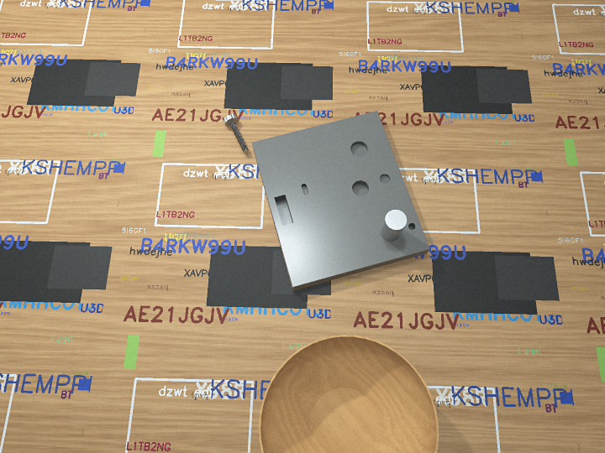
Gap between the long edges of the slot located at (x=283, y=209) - 11mm
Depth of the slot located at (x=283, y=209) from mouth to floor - 13mm
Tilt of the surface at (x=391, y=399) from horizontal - 38 degrees
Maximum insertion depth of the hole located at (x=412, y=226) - 9mm
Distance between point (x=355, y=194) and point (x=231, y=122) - 146mm
